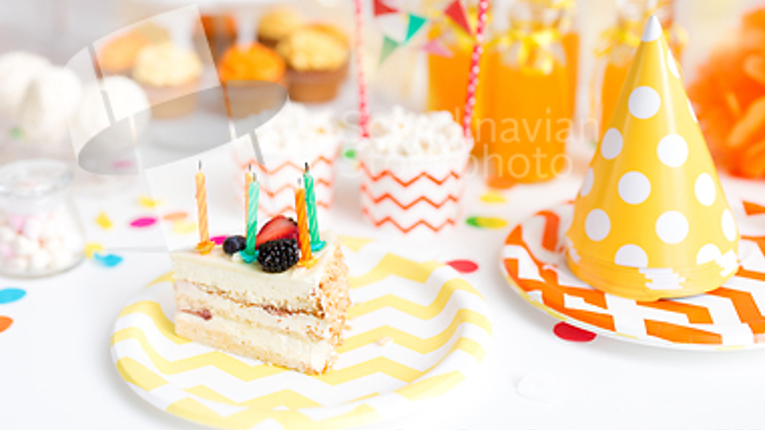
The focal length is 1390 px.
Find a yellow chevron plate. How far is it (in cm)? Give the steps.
Location: (364, 378)
Edge pixels: (123, 378), (488, 330)
Size in pixels = sqrt((488 - 123)^2 + (378 - 330)^2) = 368 px
Physical size ≈ 21.7 cm
Depth = focal length * physical size / size in pixels = 1390 * 21.7 / 368 = 82.0 cm
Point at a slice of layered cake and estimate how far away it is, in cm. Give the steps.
Location: (266, 298)
Edge pixels: (175, 286), (348, 308)
Size in pixels = sqrt((348 - 175)^2 + (308 - 286)^2) = 174 px
Physical size ≈ 10.3 cm
Depth = focal length * physical size / size in pixels = 1390 * 10.3 / 174 = 82.3 cm
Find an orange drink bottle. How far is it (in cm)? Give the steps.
Location: (529, 103)
Edge pixels: (527, 181), (529, 13)
Size in pixels = sqrt((529 - 527)^2 + (181 - 13)^2) = 168 px
Physical size ≈ 12.8 cm
Depth = focal length * physical size / size in pixels = 1390 * 12.8 / 168 = 105.9 cm
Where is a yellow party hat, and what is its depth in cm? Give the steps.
Location: (653, 193)
Edge pixels: (651, 17), (653, 298)
Size in pixels = sqrt((653 - 651)^2 + (298 - 17)^2) = 281 px
Physical size ≈ 17.0 cm
Depth = focal length * physical size / size in pixels = 1390 * 17.0 / 281 = 84.1 cm
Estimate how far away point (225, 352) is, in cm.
83.6
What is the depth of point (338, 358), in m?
0.825
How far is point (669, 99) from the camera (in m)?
0.837
